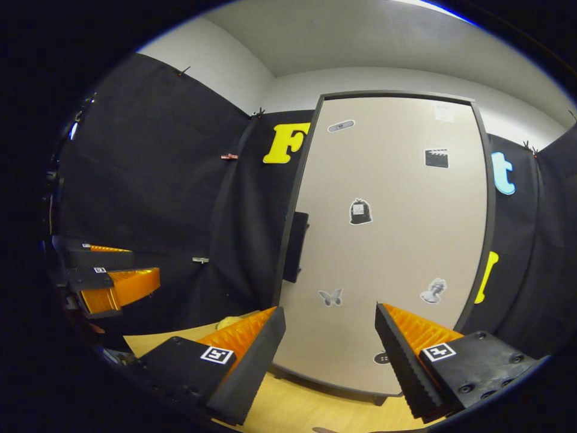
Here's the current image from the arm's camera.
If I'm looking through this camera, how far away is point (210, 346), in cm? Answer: 7.1
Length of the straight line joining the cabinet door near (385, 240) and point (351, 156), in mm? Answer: 195
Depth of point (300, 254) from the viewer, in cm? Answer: 34.6
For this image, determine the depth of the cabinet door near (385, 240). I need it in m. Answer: 0.285
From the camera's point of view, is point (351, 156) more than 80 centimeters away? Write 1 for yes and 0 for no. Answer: 0
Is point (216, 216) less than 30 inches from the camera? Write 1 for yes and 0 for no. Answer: 0
